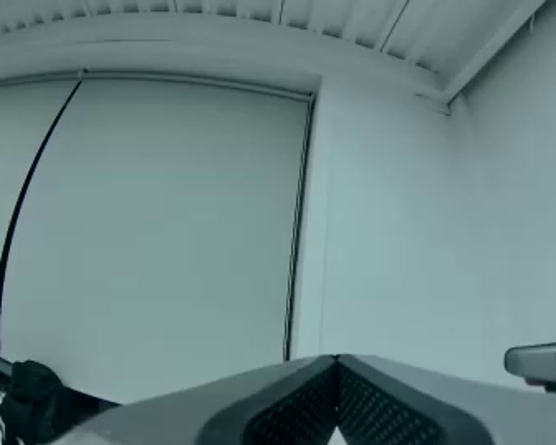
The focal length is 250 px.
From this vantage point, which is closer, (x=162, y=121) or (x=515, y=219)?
(x=515, y=219)

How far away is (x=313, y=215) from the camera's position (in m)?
1.132

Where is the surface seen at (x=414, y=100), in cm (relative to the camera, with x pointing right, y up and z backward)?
(93.7, 88.7, -149.0)

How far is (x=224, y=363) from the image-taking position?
107.7 centimetres

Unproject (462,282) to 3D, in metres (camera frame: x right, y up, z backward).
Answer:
(1.001, -0.335, -1.116)

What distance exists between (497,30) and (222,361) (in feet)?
7.526

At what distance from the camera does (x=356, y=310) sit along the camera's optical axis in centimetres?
102.4

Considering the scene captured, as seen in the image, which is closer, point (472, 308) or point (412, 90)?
point (472, 308)

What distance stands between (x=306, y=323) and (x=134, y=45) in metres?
1.909

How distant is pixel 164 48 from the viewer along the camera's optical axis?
1364 millimetres

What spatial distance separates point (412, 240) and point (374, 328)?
19.40 inches

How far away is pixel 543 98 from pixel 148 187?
2210mm

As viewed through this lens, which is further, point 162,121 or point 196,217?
point 162,121

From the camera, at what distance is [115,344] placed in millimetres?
1051

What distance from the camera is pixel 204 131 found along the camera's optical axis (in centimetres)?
143.6

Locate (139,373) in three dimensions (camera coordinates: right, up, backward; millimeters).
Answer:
(-668, -688, -1025)

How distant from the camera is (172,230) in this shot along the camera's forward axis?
4.081ft

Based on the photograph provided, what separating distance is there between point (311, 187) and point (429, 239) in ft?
2.271

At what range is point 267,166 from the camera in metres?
1.406

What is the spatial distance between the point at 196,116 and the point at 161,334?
1212 millimetres

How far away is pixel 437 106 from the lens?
1.488 metres
